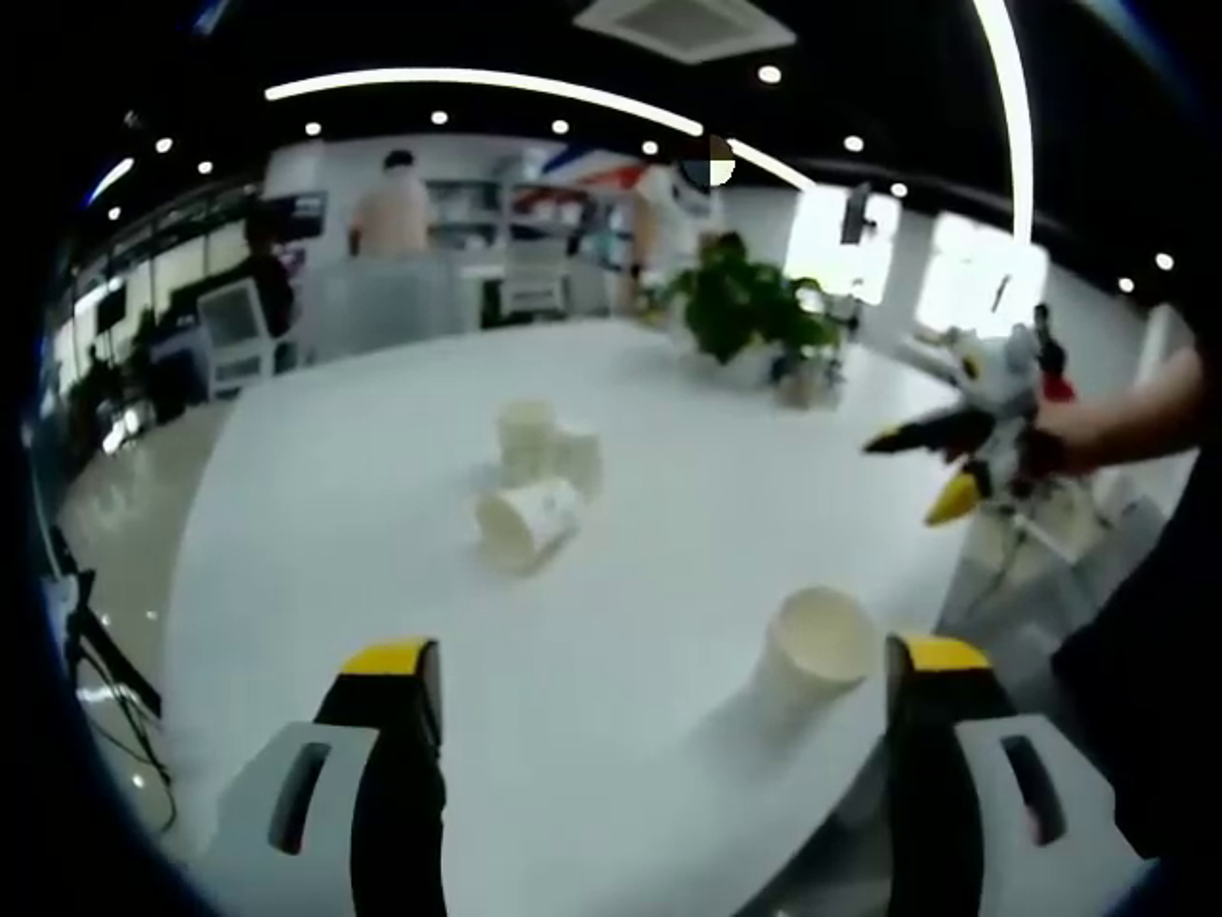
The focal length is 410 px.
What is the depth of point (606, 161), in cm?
455.4
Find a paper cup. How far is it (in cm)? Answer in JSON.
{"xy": [524, 520], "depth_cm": 33.1}
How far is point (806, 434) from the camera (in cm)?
70.6
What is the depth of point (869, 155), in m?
3.250
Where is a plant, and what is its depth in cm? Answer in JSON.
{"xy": [739, 300], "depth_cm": 70.5}
